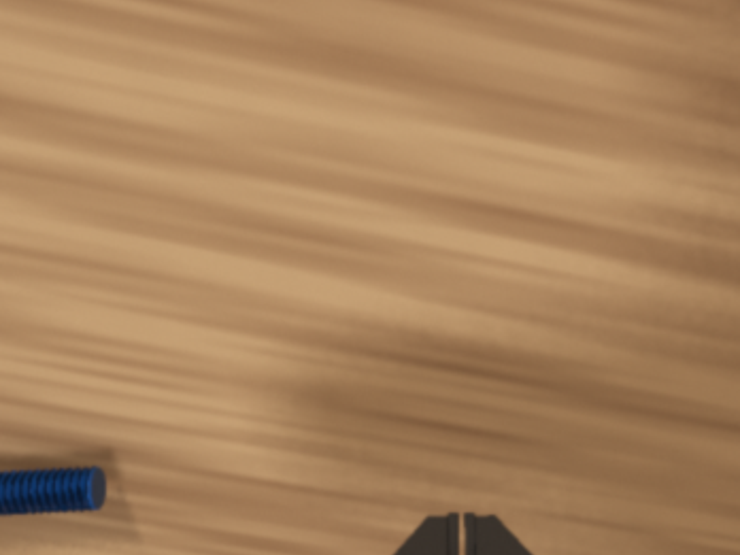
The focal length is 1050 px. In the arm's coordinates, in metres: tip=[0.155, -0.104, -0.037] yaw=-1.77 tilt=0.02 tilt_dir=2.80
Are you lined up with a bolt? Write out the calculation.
Bolt: at (5, 492)
Spot straight below the gripper: (459, 347)
Gap right in the image ≈ -0.079 m
Gap up in the image ≈ -0.021 m
Image right, in the arm's axes = (cos(yaw), sin(yaw)) = (cos(-1.77), sin(-1.77)) = (-0.198, -0.980)
Image up, in the arm's axes = (-sin(yaw), cos(yaw)) = (0.980, -0.198)
Move = gap right * image right + gap up * image up = -0.079 * (-0.198, -0.980) + (-0.021) * (0.980, -0.198) = (-0.005, 0.082) m
Target = tip + move = (0.155, -0.104) + (-0.005, 0.082) = (0.150, -0.022) m
Distance to move = sqrt((-0.005)^2 + 0.082^2) = 0.082 m
Lined up (within 0.02 m)? 0.082 >= 0.02, so no
